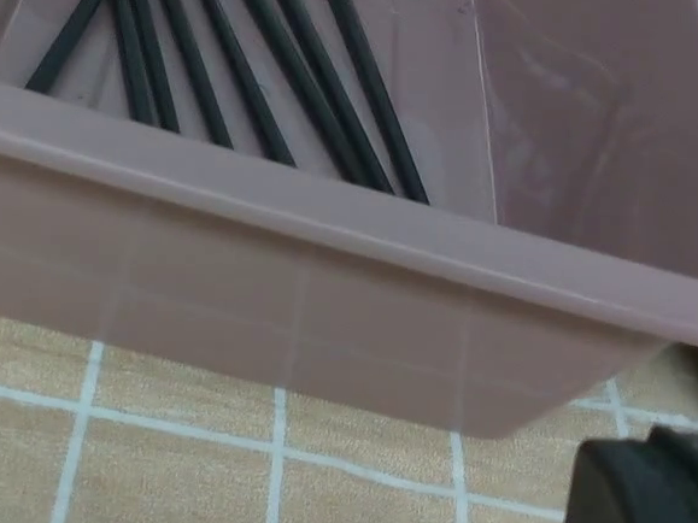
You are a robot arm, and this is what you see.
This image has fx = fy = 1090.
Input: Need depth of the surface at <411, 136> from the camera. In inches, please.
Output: 14.6 inches
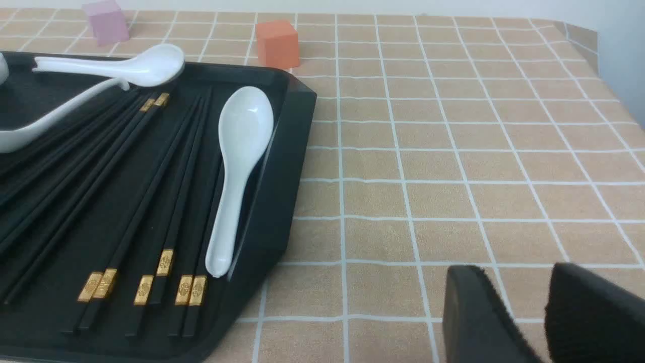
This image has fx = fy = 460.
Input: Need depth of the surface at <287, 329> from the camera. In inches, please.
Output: 10.9 inches
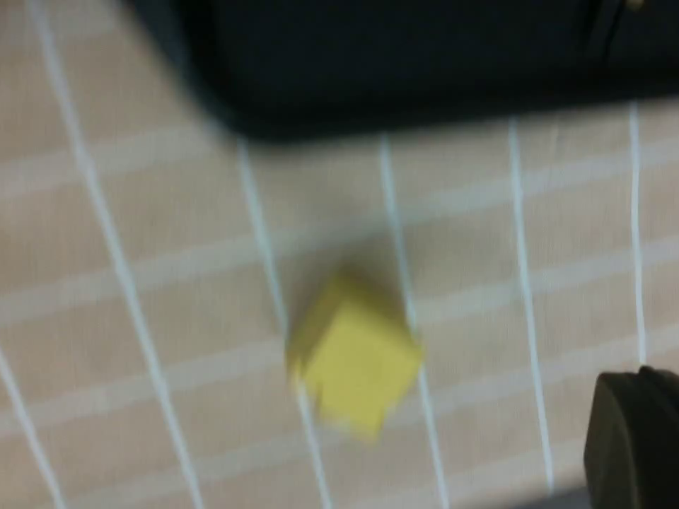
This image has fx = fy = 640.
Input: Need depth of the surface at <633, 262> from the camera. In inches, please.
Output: 10.9 inches
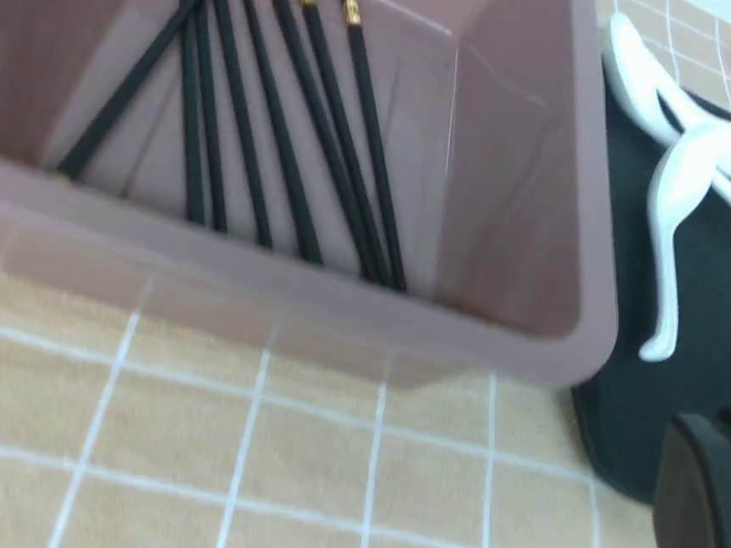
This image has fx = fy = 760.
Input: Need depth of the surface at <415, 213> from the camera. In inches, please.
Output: 14.1 inches
